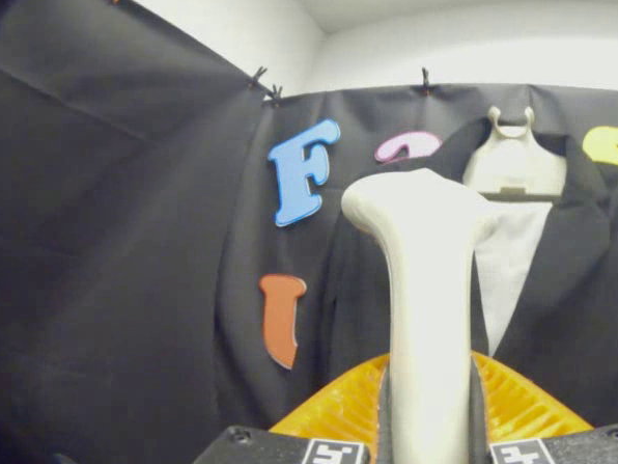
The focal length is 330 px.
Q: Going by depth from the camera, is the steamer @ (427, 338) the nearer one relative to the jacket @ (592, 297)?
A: Yep.
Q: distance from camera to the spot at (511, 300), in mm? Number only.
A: 248
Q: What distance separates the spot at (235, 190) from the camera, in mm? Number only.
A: 1060
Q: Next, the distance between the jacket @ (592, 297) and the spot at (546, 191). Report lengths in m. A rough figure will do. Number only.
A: 0.14
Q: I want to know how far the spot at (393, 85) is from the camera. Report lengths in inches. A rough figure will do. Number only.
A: 40
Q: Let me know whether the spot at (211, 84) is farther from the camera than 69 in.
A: Nope.
